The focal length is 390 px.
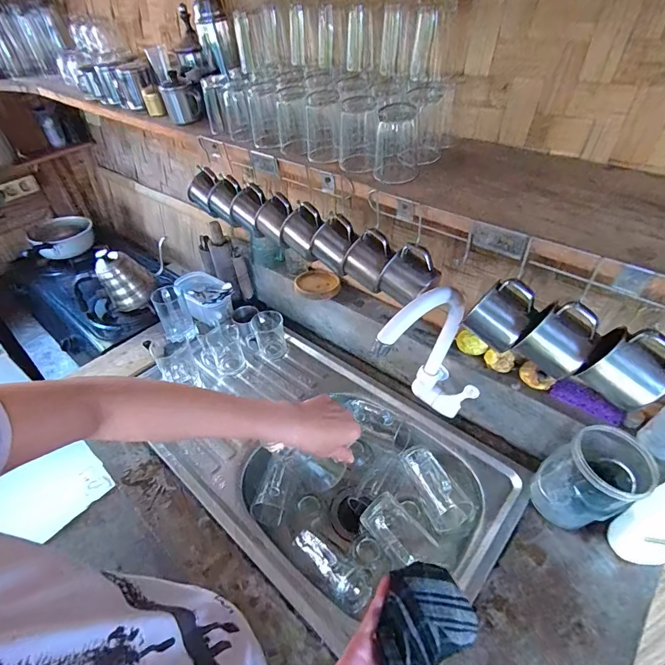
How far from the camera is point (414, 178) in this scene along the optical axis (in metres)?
0.51

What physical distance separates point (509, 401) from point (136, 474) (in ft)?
2.17

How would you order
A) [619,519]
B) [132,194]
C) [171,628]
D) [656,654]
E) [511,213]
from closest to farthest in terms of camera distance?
[171,628], [511,213], [619,519], [656,654], [132,194]

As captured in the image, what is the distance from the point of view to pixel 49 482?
1.33 meters

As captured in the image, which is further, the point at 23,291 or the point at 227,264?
the point at 23,291

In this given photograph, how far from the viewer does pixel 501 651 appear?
1.592ft

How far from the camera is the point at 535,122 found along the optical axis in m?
0.51

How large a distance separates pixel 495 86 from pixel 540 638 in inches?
27.93

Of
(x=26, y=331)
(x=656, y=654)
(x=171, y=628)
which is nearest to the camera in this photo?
(x=171, y=628)

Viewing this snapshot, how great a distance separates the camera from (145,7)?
0.83 metres

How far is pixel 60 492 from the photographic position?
1.36 metres

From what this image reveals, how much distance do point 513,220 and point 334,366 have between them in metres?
0.52

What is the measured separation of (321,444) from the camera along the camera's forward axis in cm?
49.2

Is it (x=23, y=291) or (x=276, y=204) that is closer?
(x=276, y=204)

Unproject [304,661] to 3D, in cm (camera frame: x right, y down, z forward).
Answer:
(-3.5, 41.5, 47.6)

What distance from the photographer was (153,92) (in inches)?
29.64

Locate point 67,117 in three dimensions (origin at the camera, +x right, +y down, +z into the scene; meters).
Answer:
(-0.833, -0.676, 1.204)

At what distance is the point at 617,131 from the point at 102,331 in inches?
43.66

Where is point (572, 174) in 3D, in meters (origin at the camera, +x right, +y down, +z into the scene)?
(0.286, -0.189, 0.480)

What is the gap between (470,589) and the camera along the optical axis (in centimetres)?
53.1

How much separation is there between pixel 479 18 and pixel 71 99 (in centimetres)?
88.6

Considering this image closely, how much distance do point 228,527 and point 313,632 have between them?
0.631ft

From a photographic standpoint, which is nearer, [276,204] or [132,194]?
[276,204]
